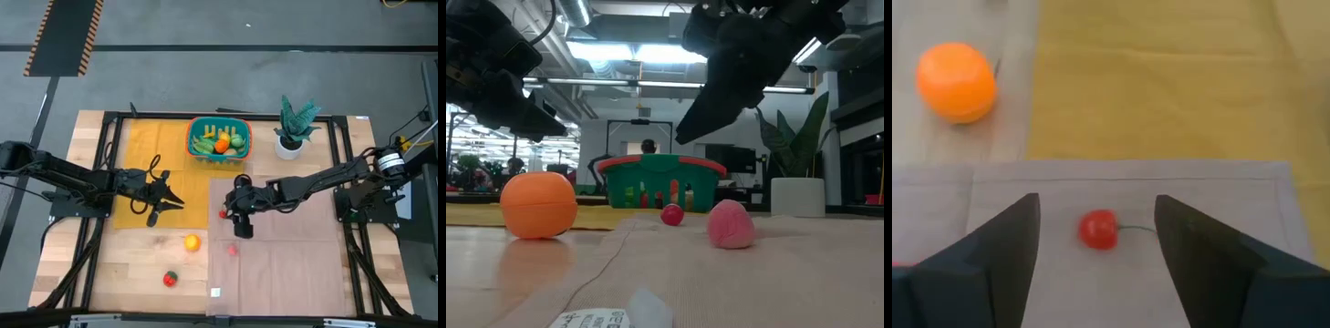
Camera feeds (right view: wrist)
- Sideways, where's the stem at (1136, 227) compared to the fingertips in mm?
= right 33
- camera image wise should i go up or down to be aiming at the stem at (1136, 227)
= down
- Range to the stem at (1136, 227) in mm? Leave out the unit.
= 203
